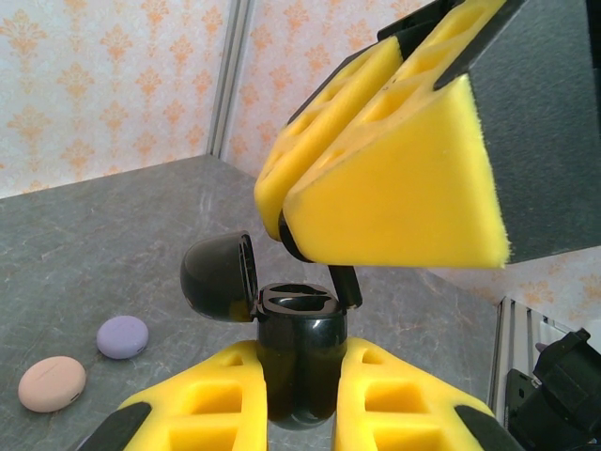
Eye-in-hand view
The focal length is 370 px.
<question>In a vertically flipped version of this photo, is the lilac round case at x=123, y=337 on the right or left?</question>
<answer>left</answer>
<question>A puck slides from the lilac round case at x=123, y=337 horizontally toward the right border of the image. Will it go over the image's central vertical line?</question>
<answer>yes</answer>
